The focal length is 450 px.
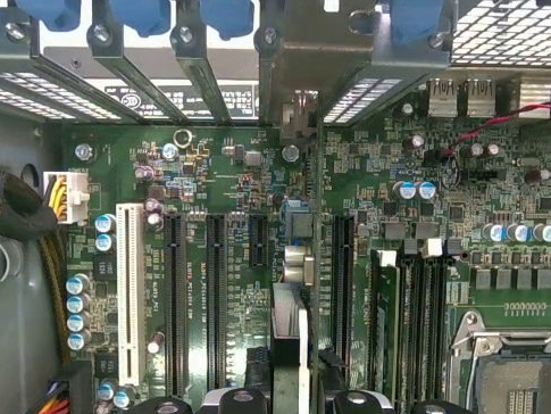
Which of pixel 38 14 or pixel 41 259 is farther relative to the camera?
pixel 41 259

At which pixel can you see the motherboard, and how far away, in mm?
(214,173), 219 mm

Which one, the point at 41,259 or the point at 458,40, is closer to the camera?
the point at 458,40

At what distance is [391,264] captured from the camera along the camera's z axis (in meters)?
0.20

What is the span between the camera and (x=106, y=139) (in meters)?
0.22

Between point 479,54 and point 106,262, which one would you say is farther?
point 106,262

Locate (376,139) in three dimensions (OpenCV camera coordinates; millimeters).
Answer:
(50, -33, 221)

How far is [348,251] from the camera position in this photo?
220 mm

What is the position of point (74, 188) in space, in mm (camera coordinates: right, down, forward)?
(-90, -8, 200)

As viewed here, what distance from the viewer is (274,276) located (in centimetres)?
22.1

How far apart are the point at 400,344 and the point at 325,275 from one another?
5.2 cm

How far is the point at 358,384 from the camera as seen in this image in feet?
0.73

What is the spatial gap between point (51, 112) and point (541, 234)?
23.3 centimetres

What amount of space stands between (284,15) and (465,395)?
0.676 ft

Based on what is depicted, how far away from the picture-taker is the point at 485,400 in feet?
0.74

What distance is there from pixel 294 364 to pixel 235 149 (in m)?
0.12

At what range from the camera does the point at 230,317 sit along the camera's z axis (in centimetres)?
22.1

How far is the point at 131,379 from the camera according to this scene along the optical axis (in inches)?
8.15
